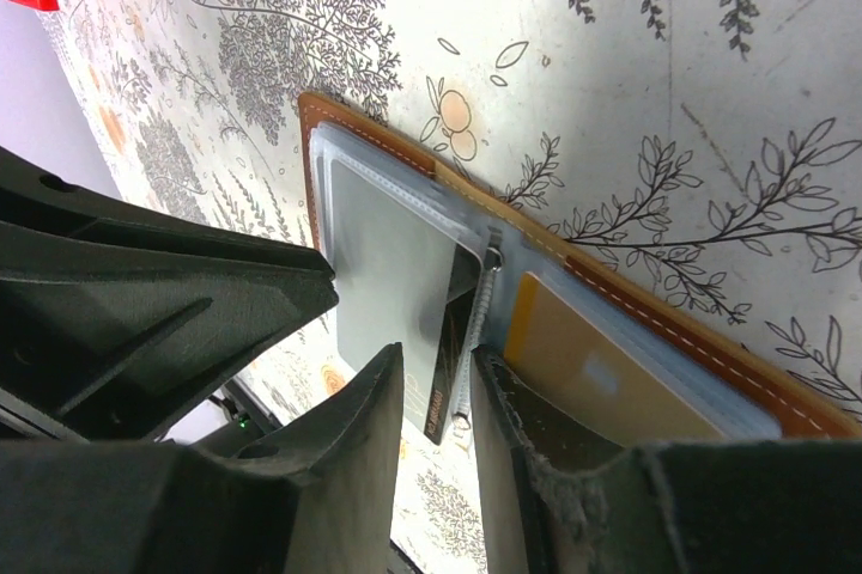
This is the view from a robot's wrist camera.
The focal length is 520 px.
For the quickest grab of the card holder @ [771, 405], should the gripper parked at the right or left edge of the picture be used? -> Right
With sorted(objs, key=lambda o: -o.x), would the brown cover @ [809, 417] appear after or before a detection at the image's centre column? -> Before
